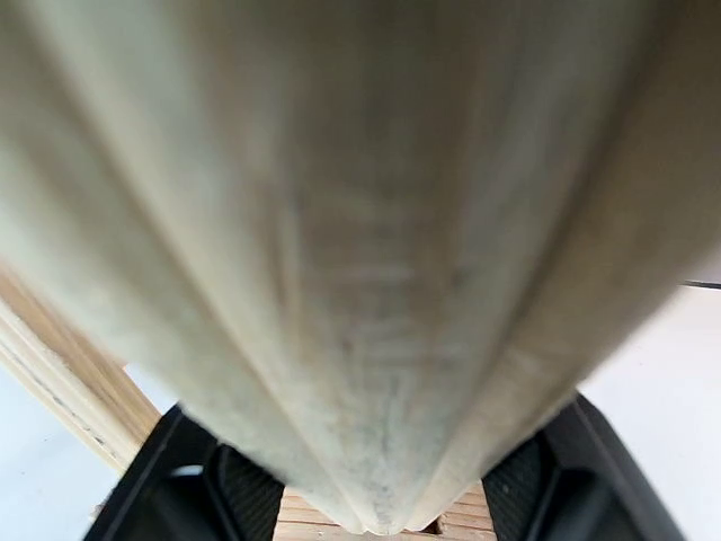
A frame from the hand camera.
distance to the surface at <56, 460> minus distance to the surface at <493, 470>: 19.1 cm
the surface at <195, 191> distance from the surface at <493, 470>: 7.0 cm
distant one of the surface at <435, 451>, the surface at <309, 107>: the surface at <435, 451>
